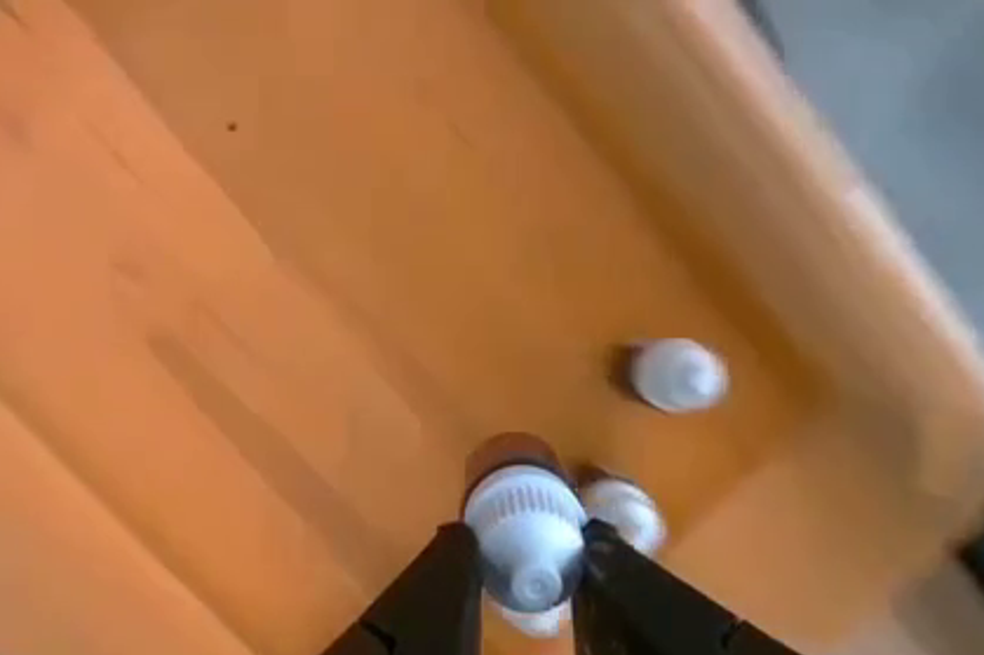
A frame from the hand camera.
How wide is the white cap at x=677, y=376, for grasping purposes? Use cm. Number only.

1.7

Work out how far the white cap at x=677, y=376 is from the camera's viewpoint. Use cm. Number only.

17.6

